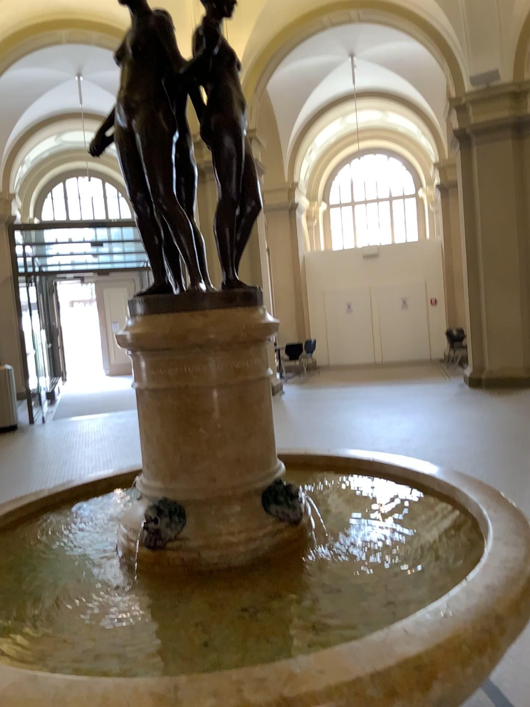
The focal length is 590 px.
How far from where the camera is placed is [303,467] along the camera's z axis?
2627mm

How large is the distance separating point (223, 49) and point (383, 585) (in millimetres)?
1666

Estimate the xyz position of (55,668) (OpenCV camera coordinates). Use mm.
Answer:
(-437, 657, 1217)

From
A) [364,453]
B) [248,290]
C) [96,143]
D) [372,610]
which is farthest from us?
[364,453]

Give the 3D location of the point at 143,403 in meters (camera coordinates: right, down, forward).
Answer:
(-0.37, 0.16, 1.79)

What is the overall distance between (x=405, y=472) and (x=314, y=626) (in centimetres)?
101

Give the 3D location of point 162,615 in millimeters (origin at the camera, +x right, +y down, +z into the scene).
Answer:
(-276, 707, 1571)

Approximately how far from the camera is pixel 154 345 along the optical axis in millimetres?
1715

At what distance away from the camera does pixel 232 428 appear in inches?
69.7

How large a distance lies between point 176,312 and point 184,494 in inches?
21.6

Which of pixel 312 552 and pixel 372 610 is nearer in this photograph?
pixel 372 610

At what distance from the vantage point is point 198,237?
1.82 m

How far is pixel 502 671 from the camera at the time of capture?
2.20 meters

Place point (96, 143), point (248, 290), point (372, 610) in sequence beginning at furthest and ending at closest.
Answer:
point (96, 143) → point (248, 290) → point (372, 610)

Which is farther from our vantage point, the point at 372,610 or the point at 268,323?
the point at 268,323

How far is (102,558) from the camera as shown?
1.83m

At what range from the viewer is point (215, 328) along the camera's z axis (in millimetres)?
1705

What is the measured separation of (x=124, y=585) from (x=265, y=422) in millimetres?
632

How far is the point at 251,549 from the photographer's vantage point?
1697 mm

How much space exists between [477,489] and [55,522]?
1572mm

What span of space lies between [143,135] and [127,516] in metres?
1.18

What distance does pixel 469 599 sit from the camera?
1.30 m
